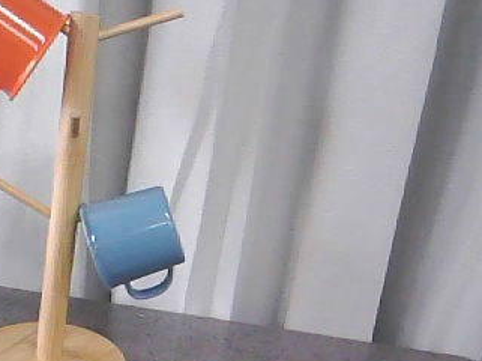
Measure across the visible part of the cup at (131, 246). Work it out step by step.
Physical size ≈ 6.6 cm
Endpoints: (93, 258), (176, 233)
Size in pixels = sqrt((176 - 93)^2 + (258 - 233)^2) = 87 px
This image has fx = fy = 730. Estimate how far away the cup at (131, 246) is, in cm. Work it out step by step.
Depth = focal length * physical size / size in pixels = 730 * 6.6 / 87 = 55.4 cm
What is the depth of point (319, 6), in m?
0.669
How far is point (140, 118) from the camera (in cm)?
70.0
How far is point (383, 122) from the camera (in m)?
0.682
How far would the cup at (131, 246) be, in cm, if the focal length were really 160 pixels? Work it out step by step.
Depth = focal length * physical size / size in pixels = 160 * 6.6 / 87 = 12.1 cm
